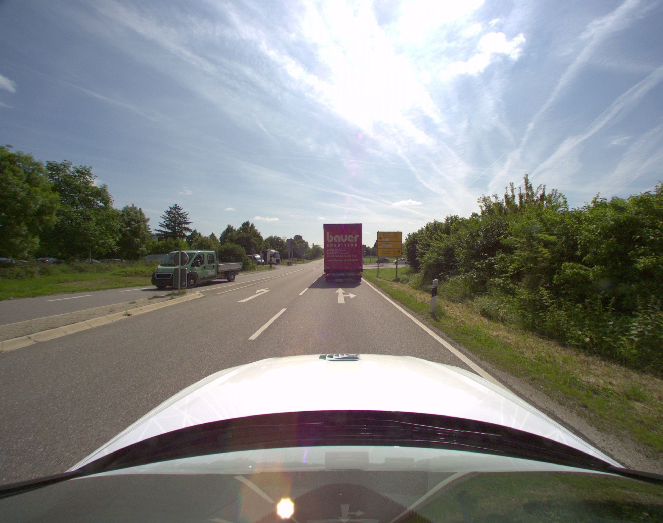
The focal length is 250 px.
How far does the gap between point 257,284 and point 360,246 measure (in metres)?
6.99

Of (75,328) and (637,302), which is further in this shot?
(75,328)

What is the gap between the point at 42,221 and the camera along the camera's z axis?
14.5 meters

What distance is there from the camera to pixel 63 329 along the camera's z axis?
5045mm

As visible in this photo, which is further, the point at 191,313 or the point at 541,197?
the point at 541,197

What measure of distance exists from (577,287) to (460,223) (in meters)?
14.9

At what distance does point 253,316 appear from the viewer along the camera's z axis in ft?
22.1

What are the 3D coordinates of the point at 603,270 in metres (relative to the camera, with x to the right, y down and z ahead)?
(5.99, 0.24, 5.56)

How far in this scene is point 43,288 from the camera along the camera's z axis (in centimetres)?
1265

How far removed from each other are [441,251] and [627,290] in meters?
11.0

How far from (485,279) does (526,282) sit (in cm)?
284

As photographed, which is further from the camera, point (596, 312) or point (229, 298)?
point (229, 298)

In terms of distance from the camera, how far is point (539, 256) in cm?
729

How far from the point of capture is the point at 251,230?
180 ft

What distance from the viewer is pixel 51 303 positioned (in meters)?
9.09

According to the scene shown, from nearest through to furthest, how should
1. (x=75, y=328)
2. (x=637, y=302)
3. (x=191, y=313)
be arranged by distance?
(x=637, y=302) → (x=75, y=328) → (x=191, y=313)

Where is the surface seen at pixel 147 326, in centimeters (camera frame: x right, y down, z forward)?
(-423, 148, 557)

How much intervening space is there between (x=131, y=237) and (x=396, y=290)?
110 ft

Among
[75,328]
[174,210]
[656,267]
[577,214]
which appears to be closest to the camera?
[656,267]

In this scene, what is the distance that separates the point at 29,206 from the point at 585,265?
79.8ft

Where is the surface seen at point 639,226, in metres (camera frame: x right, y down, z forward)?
(6.30, -0.70, 5.16)

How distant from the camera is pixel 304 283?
1648 centimetres

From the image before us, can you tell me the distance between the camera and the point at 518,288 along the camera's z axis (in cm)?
773
